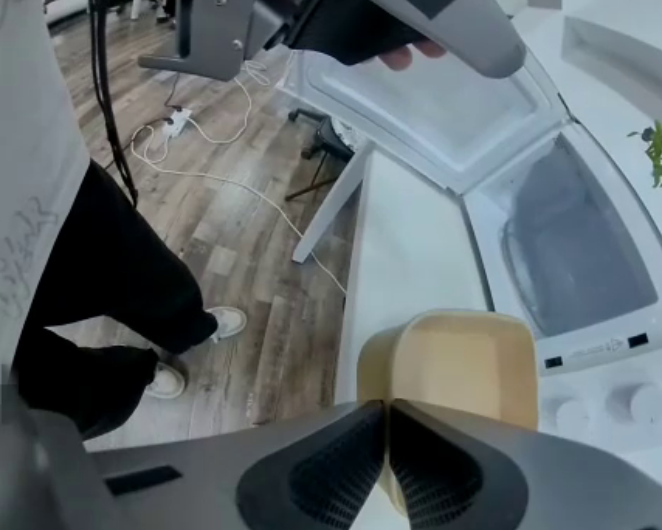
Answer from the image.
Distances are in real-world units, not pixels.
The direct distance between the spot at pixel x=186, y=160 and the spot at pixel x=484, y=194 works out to one hundred twenty-five centimetres.
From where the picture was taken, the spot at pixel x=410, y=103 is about twenty-eight centimetres away.
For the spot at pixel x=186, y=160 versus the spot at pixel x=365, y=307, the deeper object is the spot at pixel x=186, y=160.
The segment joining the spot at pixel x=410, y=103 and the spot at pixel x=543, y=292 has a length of thirty-eight centimetres.
